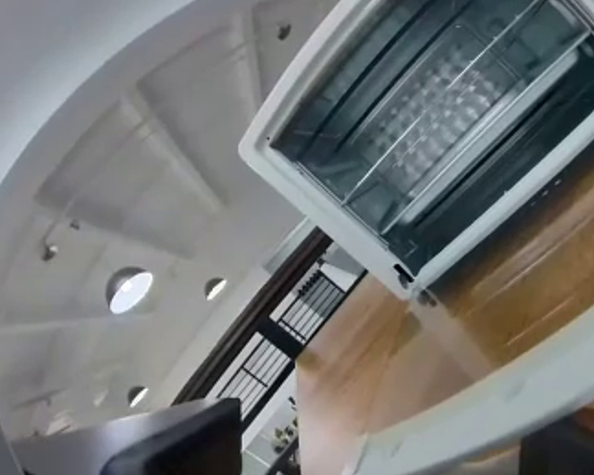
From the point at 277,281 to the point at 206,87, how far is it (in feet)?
11.939

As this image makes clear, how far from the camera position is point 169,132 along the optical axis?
375.3cm

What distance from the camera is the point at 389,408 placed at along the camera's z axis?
0.618 ft

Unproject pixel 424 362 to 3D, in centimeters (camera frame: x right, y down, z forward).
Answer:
(10.1, 10.3, 19.6)

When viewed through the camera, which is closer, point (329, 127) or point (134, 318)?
point (329, 127)

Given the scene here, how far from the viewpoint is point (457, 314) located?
0.664 ft

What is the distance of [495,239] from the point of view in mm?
233

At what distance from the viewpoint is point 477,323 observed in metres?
0.169

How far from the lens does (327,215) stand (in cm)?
28.3

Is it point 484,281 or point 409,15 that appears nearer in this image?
point 484,281

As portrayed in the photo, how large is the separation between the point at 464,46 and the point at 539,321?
1.442 ft

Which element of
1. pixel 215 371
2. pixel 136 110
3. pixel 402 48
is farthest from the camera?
pixel 136 110

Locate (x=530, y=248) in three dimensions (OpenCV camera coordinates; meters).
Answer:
(0.181, 0.005, 0.168)

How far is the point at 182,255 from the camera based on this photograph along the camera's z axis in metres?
6.072

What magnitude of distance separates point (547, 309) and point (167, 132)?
4.329 meters

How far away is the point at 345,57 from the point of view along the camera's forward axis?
0.826ft

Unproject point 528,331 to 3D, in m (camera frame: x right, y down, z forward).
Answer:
(0.129, 0.052, 0.115)

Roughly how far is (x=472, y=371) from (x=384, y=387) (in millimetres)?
105

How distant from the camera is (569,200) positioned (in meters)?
0.156

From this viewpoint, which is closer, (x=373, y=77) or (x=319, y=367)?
(x=373, y=77)

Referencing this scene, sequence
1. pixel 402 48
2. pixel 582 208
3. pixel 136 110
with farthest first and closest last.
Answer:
pixel 136 110 → pixel 402 48 → pixel 582 208

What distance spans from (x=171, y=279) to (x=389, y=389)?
6.419 metres

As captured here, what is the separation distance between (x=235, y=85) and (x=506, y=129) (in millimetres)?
4460
